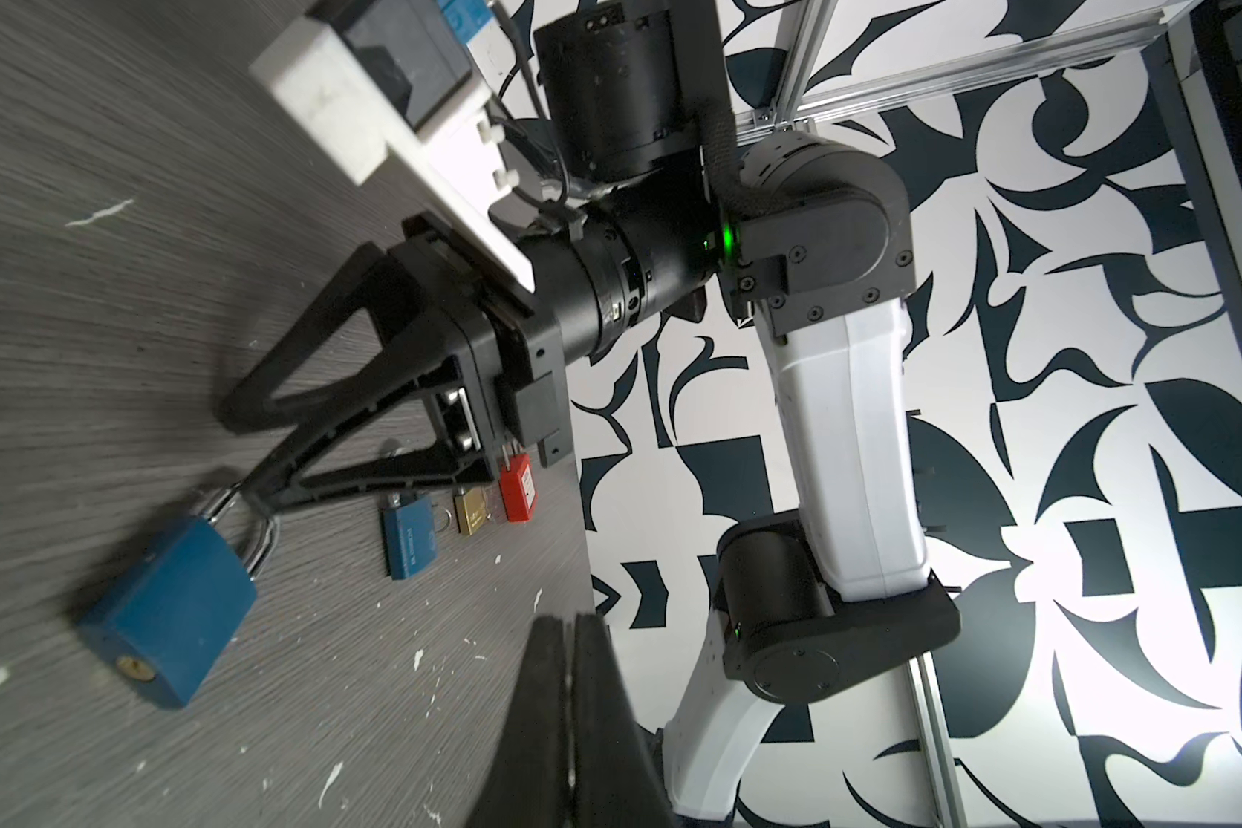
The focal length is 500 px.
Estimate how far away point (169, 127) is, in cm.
17.7
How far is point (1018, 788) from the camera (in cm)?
68.2
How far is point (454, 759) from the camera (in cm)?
29.9
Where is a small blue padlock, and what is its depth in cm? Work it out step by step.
Position in the image: (161, 625)
Edges: (148, 551), (235, 629)
Apparent size = √((235 - 148)² + (629 - 551)²) = 117 px
True size ≈ 3.4 cm
Depth = focal length · true size / apparent size = 500 · 3.4 / 117 = 14.5 cm
